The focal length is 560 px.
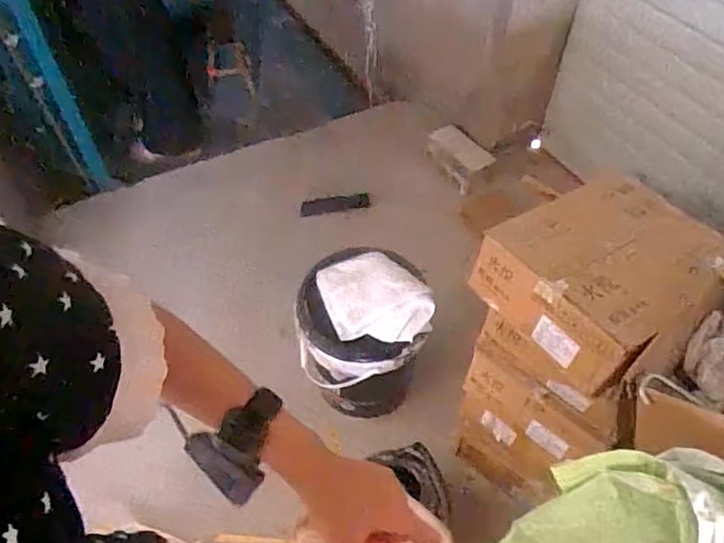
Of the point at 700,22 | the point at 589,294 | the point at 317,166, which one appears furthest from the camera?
the point at 317,166

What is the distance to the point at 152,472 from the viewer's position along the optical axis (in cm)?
130.0

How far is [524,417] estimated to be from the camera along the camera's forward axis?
1.115 meters

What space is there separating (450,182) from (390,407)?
90.5cm

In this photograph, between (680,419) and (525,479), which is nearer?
(680,419)

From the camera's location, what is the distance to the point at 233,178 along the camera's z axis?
2.220 meters

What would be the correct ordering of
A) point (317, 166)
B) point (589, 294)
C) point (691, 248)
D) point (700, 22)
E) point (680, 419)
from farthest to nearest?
point (317, 166) → point (700, 22) → point (691, 248) → point (589, 294) → point (680, 419)

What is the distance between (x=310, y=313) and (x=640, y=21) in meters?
1.239

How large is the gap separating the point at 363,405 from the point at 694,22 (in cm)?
130.2

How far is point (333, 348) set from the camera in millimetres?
1194

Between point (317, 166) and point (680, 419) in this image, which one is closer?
point (680, 419)

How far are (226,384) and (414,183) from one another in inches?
65.10

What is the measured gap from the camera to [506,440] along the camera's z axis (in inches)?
47.06

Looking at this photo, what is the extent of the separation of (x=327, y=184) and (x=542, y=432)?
4.380 ft

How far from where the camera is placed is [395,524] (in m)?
0.437

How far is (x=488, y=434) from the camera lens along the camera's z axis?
48.39 inches

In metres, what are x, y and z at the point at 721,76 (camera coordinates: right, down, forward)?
(0.950, -0.514, 1.475)

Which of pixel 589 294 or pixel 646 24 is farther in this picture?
pixel 646 24

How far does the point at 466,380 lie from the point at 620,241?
16.59 inches

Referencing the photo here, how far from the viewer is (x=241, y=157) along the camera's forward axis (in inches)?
87.07

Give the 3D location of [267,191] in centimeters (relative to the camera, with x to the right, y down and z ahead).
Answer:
(-37.4, -31.8, 220.9)

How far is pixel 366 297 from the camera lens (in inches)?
47.92

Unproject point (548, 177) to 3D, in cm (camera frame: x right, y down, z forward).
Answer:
(64.2, -32.3, 192.3)
